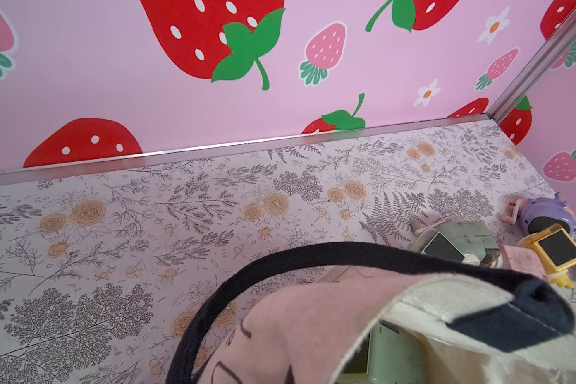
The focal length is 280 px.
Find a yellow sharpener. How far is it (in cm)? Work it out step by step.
Pixel: (551, 242)
Endpoints: (543, 267), (574, 241)
Size in pixels = sqrt((574 - 543)^2 + (267 - 241)^2) = 40 px
Actual size: about 5.8 cm
Distance = focal length * actual size / size in pixels = 280 * 5.8 / 40 = 40.6 cm
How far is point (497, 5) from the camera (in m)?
0.47
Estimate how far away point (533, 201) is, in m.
0.51
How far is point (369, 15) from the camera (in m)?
0.40
